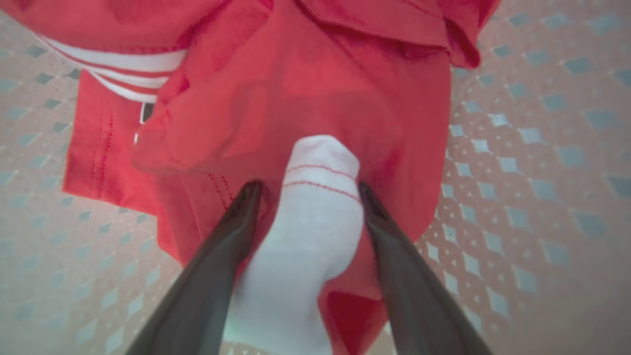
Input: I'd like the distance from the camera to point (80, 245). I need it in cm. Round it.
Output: ~12 centimetres
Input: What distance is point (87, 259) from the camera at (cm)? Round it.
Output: ~11 centimetres
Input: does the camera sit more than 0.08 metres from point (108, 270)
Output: Yes
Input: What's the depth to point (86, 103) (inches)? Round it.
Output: ~5 inches
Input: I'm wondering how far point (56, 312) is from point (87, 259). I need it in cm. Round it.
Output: ~3 centimetres
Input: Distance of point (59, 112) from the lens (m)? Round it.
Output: ~0.12 metres
